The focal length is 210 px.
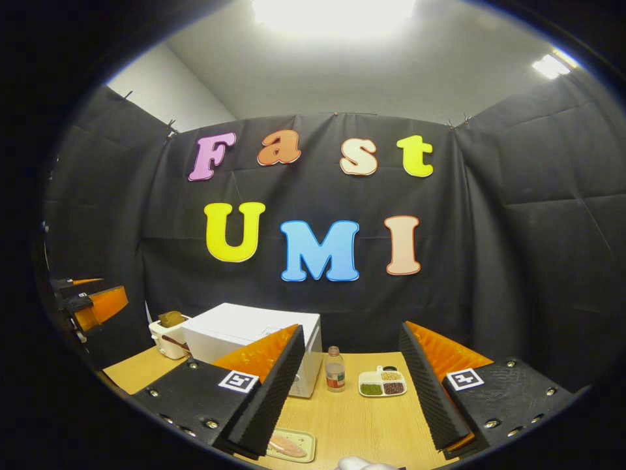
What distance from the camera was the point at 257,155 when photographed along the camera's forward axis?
1.02 meters

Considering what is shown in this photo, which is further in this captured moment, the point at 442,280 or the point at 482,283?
the point at 442,280

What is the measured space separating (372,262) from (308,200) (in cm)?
44.7

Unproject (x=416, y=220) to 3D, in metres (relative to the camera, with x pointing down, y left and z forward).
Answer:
(-0.084, -0.496, 0.921)

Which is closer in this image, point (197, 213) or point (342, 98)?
point (197, 213)

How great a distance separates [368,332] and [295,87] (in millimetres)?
2392

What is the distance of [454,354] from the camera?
7.7 cm

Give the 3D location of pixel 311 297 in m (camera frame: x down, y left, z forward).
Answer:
(0.328, 0.015, 0.939)

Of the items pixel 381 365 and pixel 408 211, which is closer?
pixel 381 365

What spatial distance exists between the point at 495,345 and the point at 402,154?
1.16 m

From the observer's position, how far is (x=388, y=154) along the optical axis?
3.207ft

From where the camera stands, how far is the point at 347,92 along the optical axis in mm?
1617

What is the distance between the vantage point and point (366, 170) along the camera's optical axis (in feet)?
3.22

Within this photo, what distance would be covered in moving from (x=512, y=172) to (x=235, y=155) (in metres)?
1.34

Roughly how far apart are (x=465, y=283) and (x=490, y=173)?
0.63m

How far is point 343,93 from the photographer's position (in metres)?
1.64

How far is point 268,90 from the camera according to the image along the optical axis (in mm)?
1662

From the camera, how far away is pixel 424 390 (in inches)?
2.50

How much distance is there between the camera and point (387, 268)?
912mm

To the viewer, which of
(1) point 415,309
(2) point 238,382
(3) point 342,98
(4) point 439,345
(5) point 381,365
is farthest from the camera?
(3) point 342,98

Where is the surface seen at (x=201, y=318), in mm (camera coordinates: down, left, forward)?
(321, 409, 614)

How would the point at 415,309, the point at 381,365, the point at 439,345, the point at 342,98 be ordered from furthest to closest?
the point at 342,98
the point at 415,309
the point at 381,365
the point at 439,345

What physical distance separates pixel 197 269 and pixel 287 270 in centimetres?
49.2
